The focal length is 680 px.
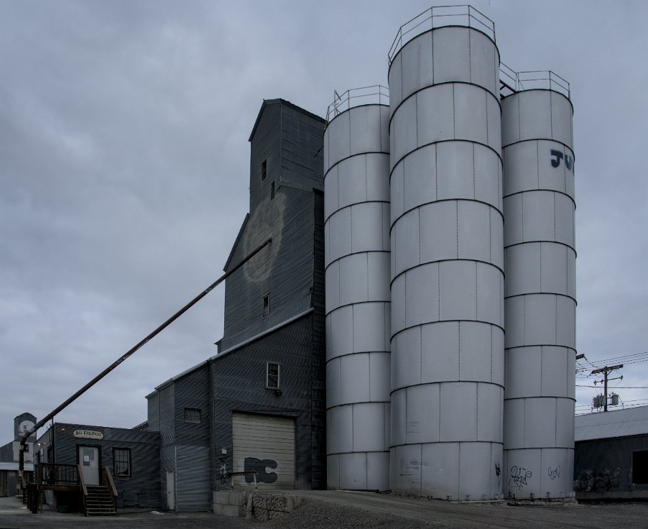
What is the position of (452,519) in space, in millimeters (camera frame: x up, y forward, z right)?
(-7314, 19406, 3683)

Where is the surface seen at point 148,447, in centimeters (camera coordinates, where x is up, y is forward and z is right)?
(-849, 3136, -815)

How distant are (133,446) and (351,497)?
11265 mm

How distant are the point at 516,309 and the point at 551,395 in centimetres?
413

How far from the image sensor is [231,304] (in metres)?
44.8

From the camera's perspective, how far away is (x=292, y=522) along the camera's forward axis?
22406mm

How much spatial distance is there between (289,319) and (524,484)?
44.5 feet

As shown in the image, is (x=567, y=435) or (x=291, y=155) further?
(x=291, y=155)

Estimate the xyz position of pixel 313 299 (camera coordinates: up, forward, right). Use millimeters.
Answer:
(-1840, 35688, -550)

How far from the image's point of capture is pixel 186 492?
29.5 meters

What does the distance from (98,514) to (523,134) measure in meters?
25.6

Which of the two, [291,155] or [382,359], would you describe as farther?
[291,155]

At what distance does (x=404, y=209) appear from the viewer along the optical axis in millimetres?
29938

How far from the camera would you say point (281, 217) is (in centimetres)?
3988

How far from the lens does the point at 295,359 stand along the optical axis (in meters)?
34.0

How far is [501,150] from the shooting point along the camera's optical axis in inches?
1292

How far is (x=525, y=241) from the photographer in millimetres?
31734

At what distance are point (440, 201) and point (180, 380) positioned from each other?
551 inches

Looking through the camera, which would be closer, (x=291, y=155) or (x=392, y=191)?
(x=392, y=191)

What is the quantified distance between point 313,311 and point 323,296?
1.26m

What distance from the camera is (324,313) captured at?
117 feet
